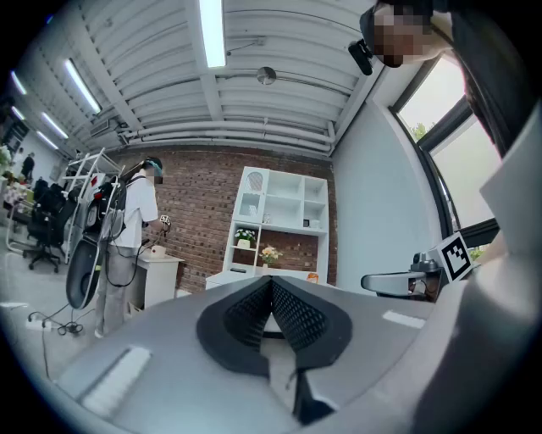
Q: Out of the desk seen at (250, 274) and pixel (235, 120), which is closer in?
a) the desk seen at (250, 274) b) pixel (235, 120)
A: a
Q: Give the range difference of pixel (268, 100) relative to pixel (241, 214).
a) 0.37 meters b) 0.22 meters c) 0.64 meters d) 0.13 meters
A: b
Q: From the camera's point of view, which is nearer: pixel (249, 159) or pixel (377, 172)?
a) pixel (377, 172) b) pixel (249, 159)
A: a
